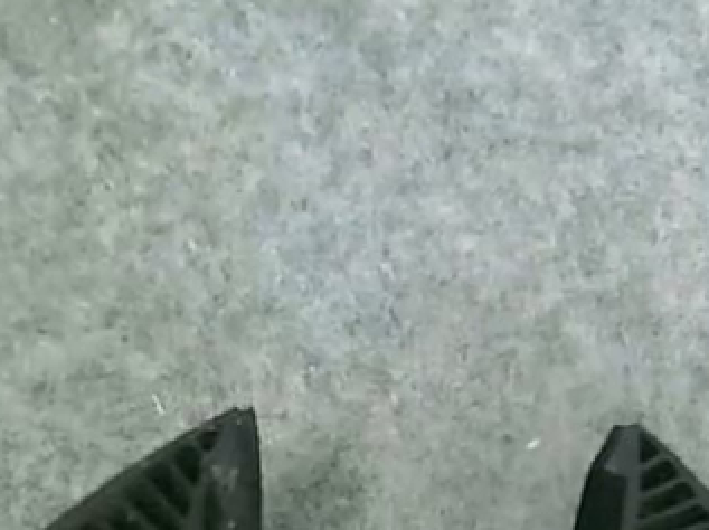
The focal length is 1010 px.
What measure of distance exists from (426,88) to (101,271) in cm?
6.4

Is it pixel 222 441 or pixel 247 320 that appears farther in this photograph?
pixel 247 320

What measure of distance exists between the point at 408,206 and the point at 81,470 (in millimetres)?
67

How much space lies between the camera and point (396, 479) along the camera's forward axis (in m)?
0.156

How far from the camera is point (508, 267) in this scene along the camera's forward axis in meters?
0.170

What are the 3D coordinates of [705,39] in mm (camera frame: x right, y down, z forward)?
(67, -43, 194)

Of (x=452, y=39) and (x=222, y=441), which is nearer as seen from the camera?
(x=222, y=441)

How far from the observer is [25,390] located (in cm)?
14.4

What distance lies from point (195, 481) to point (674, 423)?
3.55 inches

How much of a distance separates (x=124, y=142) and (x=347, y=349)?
0.157 ft

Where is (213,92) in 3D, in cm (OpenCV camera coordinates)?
(-2.3, -2.8, 16.4)

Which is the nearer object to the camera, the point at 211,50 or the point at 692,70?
the point at 211,50

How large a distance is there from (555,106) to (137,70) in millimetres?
73

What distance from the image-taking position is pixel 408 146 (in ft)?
0.561

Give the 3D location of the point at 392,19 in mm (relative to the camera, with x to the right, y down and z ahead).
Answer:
(7, -43, 176)

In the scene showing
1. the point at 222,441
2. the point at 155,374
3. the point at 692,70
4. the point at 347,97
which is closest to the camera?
the point at 222,441

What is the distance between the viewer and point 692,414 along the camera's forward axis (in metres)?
0.173

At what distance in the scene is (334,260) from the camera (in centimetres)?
16.2

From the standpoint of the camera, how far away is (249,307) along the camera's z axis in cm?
15.6

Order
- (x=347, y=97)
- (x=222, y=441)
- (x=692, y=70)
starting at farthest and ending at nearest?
1. (x=692, y=70)
2. (x=347, y=97)
3. (x=222, y=441)

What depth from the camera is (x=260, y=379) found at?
0.154 meters

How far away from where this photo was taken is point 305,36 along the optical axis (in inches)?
6.73
